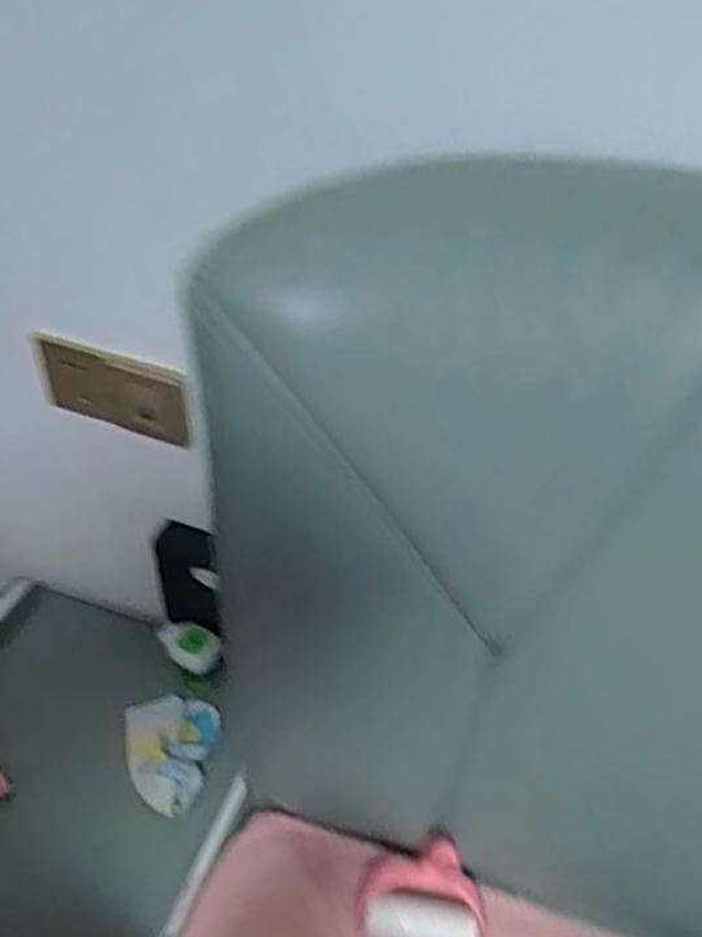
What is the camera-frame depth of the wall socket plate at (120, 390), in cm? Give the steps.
Opposite edges: (30, 339), (190, 445)
True size parallel to the image plane: about 19.1 cm
Size in pixels = sqrt((190 - 30)^2 + (445 - 339)^2) = 192 px
Focal length: about 820 px
Depth = focal length * true size / size in pixels = 820 * 19.1 / 192 = 81.6 cm
